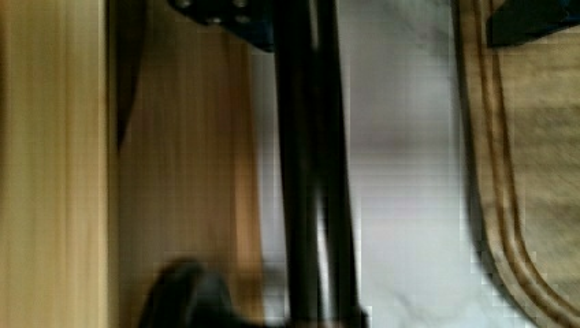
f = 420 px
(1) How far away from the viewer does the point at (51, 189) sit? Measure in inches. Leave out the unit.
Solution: 3.8
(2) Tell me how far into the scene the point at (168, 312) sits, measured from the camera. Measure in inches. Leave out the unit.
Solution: 4.6
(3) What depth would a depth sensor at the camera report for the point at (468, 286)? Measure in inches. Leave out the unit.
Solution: 7.7
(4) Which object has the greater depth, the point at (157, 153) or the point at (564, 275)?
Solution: point at (564, 275)
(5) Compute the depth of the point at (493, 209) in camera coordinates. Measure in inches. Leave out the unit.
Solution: 7.2
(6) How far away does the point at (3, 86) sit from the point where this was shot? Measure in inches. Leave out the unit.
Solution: 4.0
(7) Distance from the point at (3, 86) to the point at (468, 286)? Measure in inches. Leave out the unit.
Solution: 7.6
